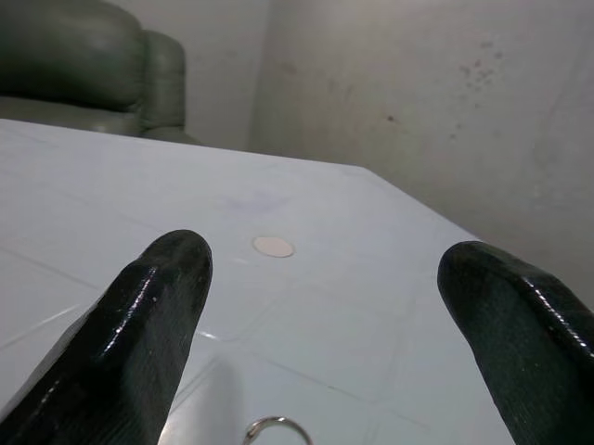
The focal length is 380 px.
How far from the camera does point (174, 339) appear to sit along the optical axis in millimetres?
76

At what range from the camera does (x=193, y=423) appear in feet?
0.689

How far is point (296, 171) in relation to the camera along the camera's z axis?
822mm

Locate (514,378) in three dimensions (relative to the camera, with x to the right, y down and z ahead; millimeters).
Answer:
(42, 31, 73)

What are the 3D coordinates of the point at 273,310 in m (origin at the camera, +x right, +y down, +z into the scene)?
(-0.024, 0.077, 0.322)

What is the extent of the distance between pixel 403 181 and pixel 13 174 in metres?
0.775

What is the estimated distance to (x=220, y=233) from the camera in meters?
0.424

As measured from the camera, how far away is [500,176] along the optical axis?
0.794m

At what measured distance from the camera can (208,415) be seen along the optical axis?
0.217 metres

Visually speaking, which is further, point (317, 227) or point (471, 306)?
point (317, 227)

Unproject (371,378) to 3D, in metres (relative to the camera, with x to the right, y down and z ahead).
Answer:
(0.052, 0.117, 0.275)

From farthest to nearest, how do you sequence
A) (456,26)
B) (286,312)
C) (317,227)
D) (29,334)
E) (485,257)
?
(456,26) > (317,227) > (286,312) > (29,334) > (485,257)

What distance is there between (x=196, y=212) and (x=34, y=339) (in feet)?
0.795

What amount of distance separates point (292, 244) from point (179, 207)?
0.149 metres

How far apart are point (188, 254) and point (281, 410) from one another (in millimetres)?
184

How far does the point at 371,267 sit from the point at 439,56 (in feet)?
2.151

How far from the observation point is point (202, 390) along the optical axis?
0.231 metres

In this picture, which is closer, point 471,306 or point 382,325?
point 471,306

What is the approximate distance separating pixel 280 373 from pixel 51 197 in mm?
326

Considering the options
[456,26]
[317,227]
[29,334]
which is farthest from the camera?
[456,26]

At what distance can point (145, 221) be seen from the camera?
40.9 centimetres

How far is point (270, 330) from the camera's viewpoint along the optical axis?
29.6 cm

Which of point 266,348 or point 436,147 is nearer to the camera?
point 266,348
